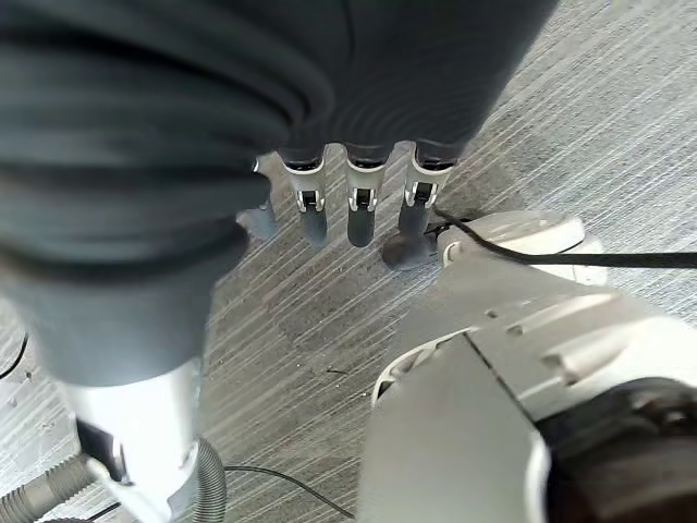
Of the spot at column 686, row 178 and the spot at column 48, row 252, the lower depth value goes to the spot at column 48, row 252.
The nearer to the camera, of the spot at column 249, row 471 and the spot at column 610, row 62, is the spot at column 610, row 62.
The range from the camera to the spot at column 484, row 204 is 54 centimeters.
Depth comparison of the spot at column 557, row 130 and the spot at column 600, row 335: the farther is the spot at column 557, row 130.
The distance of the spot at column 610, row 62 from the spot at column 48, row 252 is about 66 centimeters.
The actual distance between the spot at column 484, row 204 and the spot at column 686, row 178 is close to 26 centimeters.
